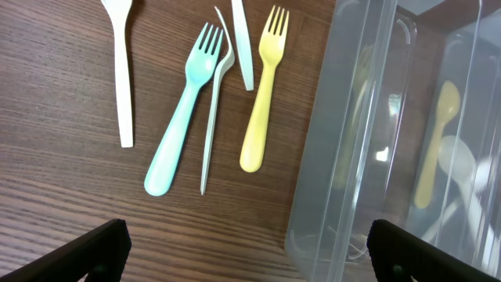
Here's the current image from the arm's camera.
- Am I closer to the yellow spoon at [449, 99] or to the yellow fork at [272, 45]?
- the yellow fork
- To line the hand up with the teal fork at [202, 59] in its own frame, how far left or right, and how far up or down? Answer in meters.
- left by 0.044 m, then up by 0.038 m
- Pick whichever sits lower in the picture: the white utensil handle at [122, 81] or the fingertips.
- the fingertips
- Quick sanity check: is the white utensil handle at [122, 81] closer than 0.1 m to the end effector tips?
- no
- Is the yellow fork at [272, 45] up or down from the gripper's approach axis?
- up
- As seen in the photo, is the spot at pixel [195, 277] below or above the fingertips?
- below
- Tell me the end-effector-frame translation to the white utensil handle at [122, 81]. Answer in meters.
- left by 0.109 m, then up by 0.024 m, then forward by 0.145 m
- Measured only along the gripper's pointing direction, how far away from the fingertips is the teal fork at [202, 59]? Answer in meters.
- 0.169 m
